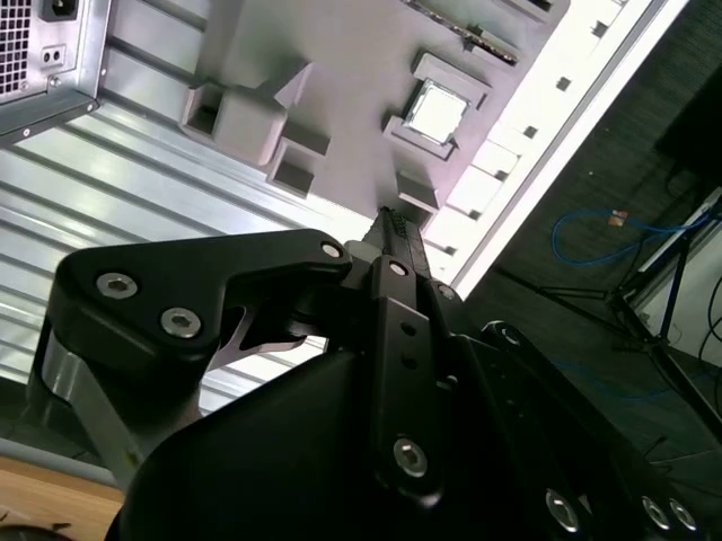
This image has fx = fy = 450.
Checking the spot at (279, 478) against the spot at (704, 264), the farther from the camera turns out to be the spot at (704, 264).
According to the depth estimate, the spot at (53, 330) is 7.5 cm from the camera.
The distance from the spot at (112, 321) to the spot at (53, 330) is 1.5 cm.
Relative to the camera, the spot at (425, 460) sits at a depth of 6.7 cm.
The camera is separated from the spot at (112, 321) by 6.9 cm.
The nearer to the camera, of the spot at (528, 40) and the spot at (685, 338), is the spot at (528, 40).
